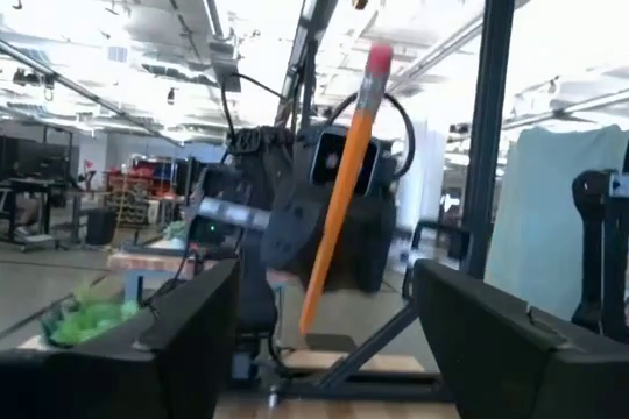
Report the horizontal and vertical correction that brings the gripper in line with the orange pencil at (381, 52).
0.016 m to the right, 0.062 m up.
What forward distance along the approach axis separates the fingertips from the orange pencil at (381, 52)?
0.034 m.
